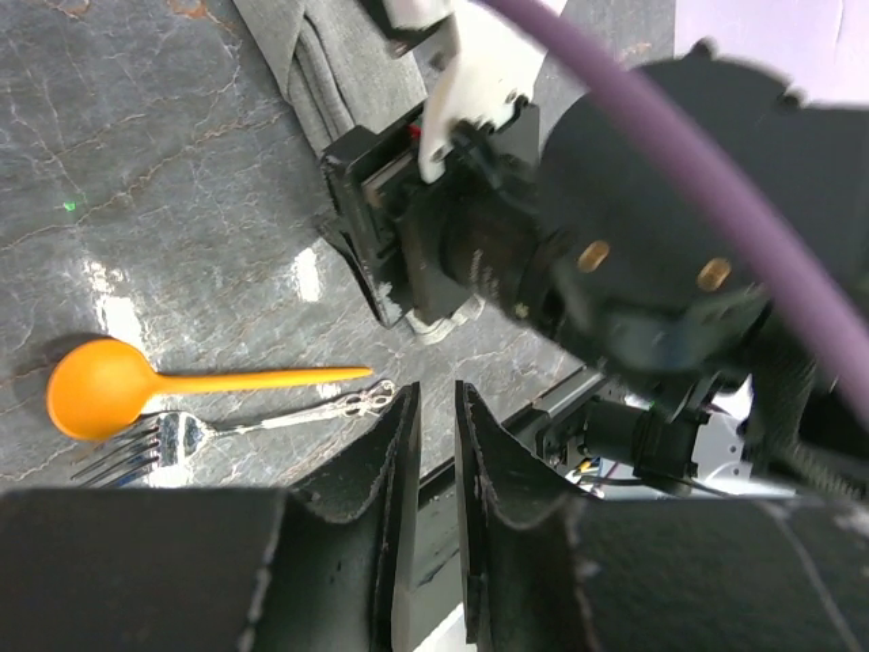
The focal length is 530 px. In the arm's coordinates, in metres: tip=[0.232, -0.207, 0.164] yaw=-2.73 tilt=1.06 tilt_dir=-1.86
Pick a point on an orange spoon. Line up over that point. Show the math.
Orange spoon: at (101, 386)
Where the gripper would land: (191, 336)
Offset right in the image ≈ -0.044 m
Offset up in the image ≈ -0.013 m
Image right, in the arm's axes = (cos(yaw), sin(yaw)) = (cos(-2.73), sin(-2.73)) = (-0.916, -0.400)
Image up, in the arm's axes = (-sin(yaw), cos(yaw)) = (0.400, -0.916)
Move = offset right * image right + offset up * image up = -0.044 * (-0.916, -0.400) + (-0.013) * (0.400, -0.916) = (0.035, 0.030) m
Target = tip + move = (0.232, -0.207) + (0.035, 0.030) = (0.267, -0.177) m
Distance to move = sqrt(0.035^2 + 0.030^2) = 0.046 m
Lined up before the move (within 0.02 m)? 0.046 >= 0.02, so no
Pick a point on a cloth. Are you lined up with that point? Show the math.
Cloth: at (336, 74)
Where the gripper would land: (191, 336)
Offset right in the image ≈ 0.069 m
Offset up in the image ≈ 0.128 m
Image right, in the arm's axes = (cos(yaw), sin(yaw)) = (cos(-2.73), sin(-2.73)) = (-0.916, -0.400)
Image up, in the arm's axes = (-sin(yaw), cos(yaw)) = (0.400, -0.916)
Move = offset right * image right + offset up * image up = 0.069 * (-0.916, -0.400) + 0.128 * (0.400, -0.916) = (-0.012, -0.145) m
Target = tip + move = (0.232, -0.207) + (-0.012, -0.145) = (0.220, -0.352) m
Distance to move = sqrt((-0.012)^2 + (-0.145)^2) = 0.145 m
Lined up (within 0.02 m)? 0.145 >= 0.02, so no
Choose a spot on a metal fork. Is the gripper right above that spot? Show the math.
Metal fork: at (164, 440)
Where the gripper would land: (191, 336)
Offset right in the image ≈ -0.016 m
Offset up in the image ≈ -0.047 m
Image right, in the arm's axes = (cos(yaw), sin(yaw)) = (cos(-2.73), sin(-2.73)) = (-0.916, -0.400)
Image up, in the arm's axes = (-sin(yaw), cos(yaw)) = (0.400, -0.916)
Move = offset right * image right + offset up * image up = -0.016 * (-0.916, -0.400) + (-0.047) * (0.400, -0.916) = (-0.004, 0.049) m
Target = tip + move = (0.232, -0.207) + (-0.004, 0.049) = (0.228, -0.158) m
Distance to move = sqrt((-0.004)^2 + 0.049^2) = 0.049 m
Lined up (within 0.02 m)? 0.049 >= 0.02, so no
